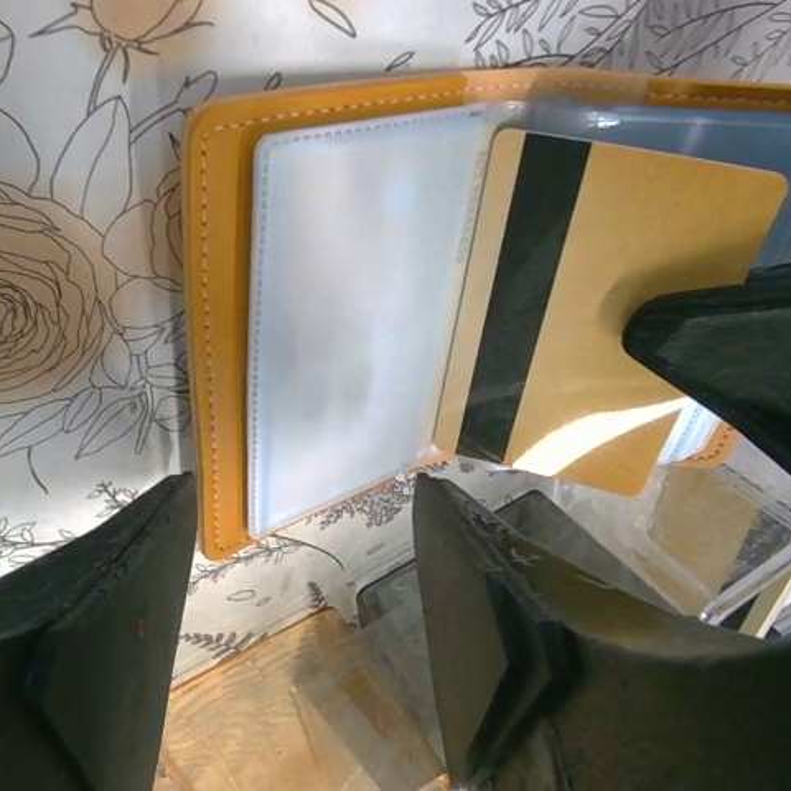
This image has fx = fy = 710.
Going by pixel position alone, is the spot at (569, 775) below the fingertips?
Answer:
Yes.
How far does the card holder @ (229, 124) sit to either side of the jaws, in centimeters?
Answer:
That's 1.2 cm to the left.
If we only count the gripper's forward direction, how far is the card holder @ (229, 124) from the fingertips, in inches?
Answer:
0.9 in in the pointing direction.
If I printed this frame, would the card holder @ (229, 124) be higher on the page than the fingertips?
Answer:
Yes.
